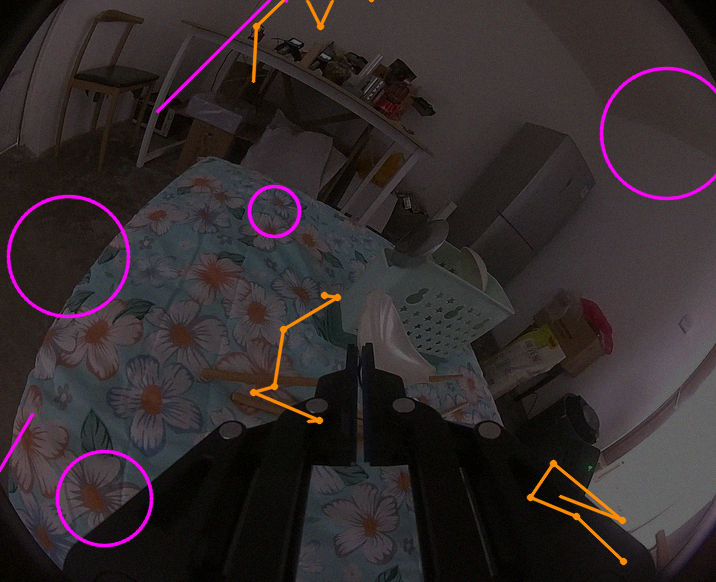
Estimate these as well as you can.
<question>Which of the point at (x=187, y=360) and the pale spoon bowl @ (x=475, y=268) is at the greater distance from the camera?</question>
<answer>the pale spoon bowl @ (x=475, y=268)</answer>
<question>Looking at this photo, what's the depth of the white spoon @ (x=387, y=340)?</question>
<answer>around 5.8 inches</answer>
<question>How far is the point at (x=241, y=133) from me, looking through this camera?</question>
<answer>around 43.0 inches</answer>
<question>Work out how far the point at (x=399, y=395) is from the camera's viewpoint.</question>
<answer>around 3.5 inches</answer>
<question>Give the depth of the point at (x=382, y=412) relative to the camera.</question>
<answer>around 3.1 inches</answer>
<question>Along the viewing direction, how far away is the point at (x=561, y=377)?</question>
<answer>around 56.6 inches</answer>
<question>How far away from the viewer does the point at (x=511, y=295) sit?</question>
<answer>around 86.3 inches</answer>
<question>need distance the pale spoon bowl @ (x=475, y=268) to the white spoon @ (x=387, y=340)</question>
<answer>around 6.6 inches</answer>
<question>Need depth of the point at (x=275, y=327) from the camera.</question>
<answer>around 9.2 inches</answer>
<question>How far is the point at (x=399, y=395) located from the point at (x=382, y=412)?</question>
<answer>around 0.4 inches</answer>
